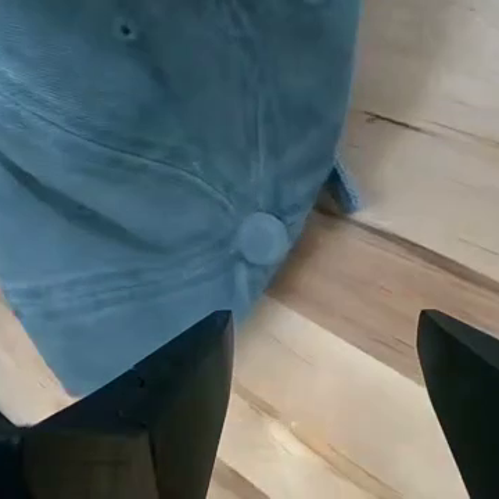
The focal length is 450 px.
Would an arrow drawn from the gripper pointing away from the blue hat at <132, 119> aim to the left or right? right
Treating the image as a 2D array with row 0 at the bottom, is the top button at <264, 241> in a lower-numbered row than the blue hat? yes
Between the top button at <264, 241> and the blue hat, which has the larger pixel column number, counting from the image's left edge: the blue hat or the top button at <264, 241>? the top button
